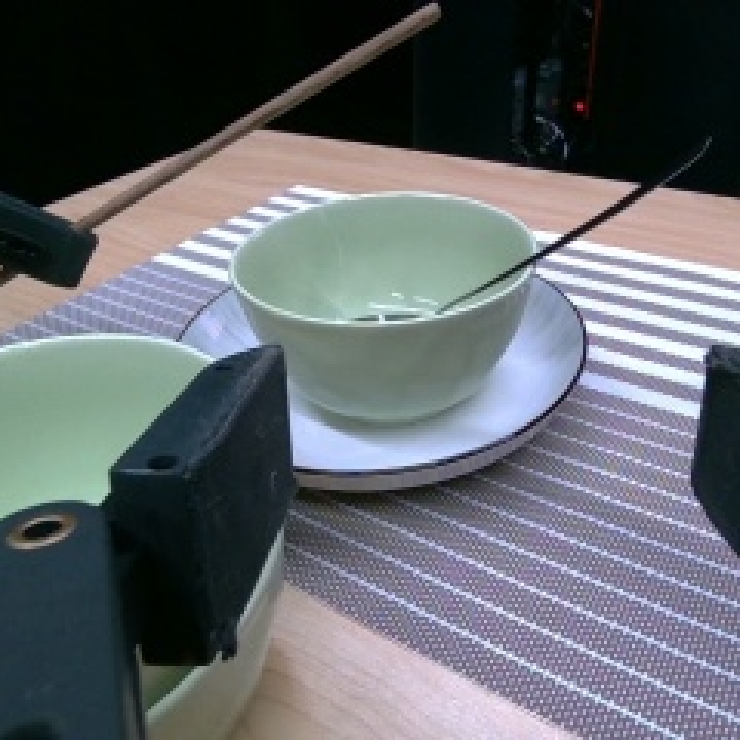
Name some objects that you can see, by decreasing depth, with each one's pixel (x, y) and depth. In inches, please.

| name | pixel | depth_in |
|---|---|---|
| light green bowl | [349, 291] | 12.7 |
| white plate | [547, 356] | 11.9 |

